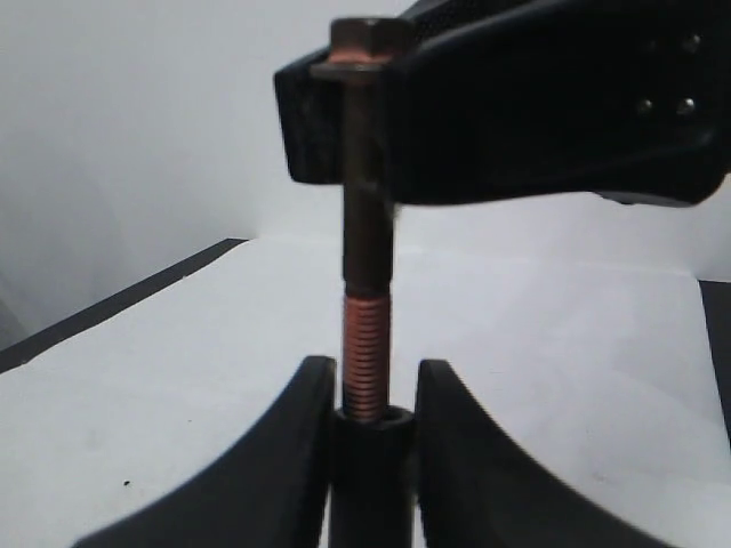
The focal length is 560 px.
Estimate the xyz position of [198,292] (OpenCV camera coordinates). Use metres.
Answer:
(-0.206, 0.053, 0.691)

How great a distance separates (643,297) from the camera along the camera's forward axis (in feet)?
1.918

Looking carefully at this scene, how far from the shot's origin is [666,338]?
50.5cm

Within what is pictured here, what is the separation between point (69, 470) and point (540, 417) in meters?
0.338

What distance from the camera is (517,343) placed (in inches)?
20.37

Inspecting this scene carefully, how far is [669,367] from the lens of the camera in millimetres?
462

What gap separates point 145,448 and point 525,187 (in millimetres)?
405

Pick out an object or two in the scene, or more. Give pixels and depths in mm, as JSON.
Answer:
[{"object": "sleeve", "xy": [371, 462], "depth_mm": 105}, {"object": "bolt", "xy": [366, 263], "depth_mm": 97}]

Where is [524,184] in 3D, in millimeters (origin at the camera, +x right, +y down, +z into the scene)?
(26, -11, 93)

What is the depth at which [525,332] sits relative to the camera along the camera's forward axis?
53.2 centimetres

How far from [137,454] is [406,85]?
40.9 cm

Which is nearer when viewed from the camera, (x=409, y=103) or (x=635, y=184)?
(x=409, y=103)

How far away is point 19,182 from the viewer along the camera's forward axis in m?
1.036

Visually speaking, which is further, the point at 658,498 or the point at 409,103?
the point at 658,498

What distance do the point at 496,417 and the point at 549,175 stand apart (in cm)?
35.6

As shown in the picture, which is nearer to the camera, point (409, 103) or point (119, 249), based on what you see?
point (409, 103)

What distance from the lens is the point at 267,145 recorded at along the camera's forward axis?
0.817 metres

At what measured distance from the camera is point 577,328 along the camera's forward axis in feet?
1.750
